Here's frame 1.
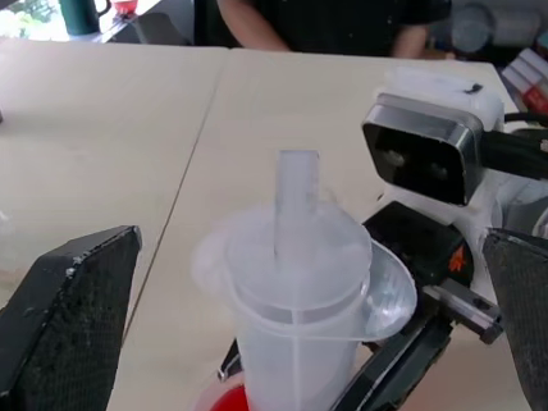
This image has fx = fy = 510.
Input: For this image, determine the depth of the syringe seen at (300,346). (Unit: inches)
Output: 5.8 inches
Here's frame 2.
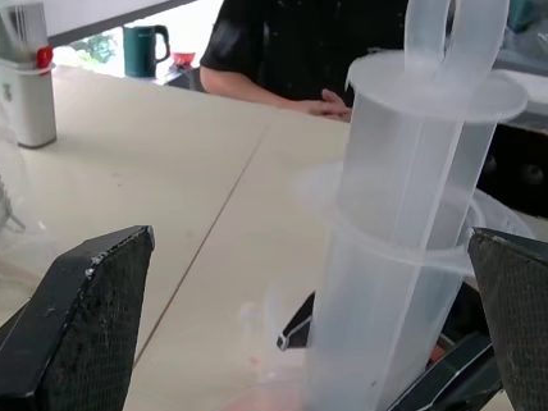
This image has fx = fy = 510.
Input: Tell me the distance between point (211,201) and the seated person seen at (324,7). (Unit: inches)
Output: 21.8 inches
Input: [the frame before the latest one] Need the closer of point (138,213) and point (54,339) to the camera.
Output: point (54,339)
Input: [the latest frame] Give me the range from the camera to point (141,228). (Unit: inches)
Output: 3.9 inches
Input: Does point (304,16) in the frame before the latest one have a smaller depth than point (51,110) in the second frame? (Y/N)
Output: N
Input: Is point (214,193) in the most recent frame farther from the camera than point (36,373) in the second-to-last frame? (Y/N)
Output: Y
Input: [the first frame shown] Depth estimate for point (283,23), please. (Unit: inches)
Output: 36.4 inches
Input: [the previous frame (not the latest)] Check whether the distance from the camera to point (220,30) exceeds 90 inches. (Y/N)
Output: N
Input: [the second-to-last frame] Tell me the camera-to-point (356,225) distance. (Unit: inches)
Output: 5.7 inches
